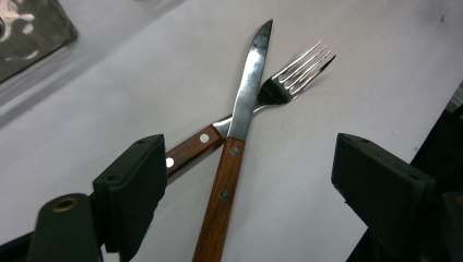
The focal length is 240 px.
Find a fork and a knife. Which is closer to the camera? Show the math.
Fork: at (289, 82), depth ~ 18.6 cm
Knife: at (213, 235), depth ~ 13.7 cm
Depths: 13.7 < 18.6
Closer: knife
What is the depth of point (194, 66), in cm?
18.1
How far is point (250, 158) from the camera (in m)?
0.16
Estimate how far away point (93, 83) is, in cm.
16.6
